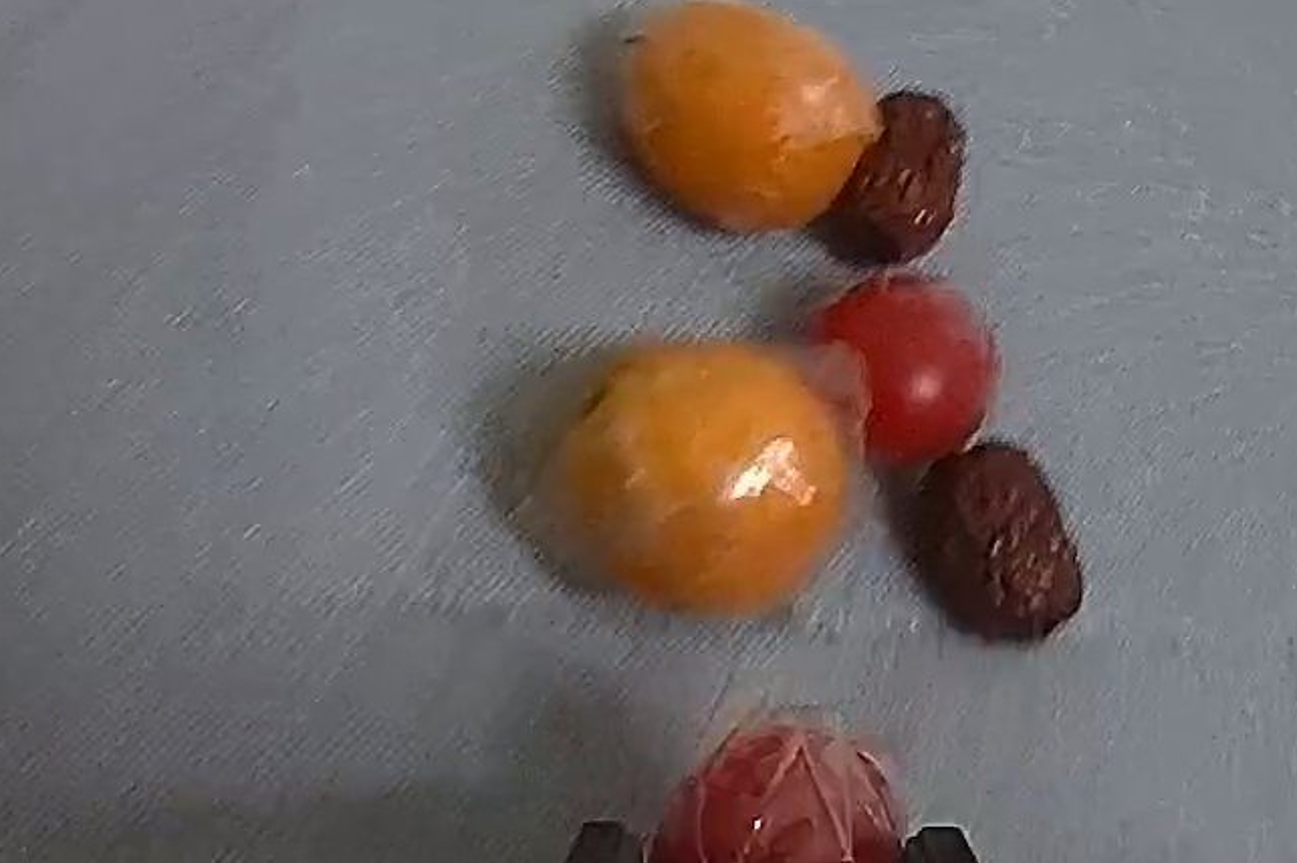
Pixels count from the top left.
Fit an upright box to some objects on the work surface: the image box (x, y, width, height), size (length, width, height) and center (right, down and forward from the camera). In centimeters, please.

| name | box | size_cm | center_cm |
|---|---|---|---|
| orange tangerine | [543, 343, 306, 272] | [3.8, 3.1, 3.2] | [0.5, 1.0, 20.9] |

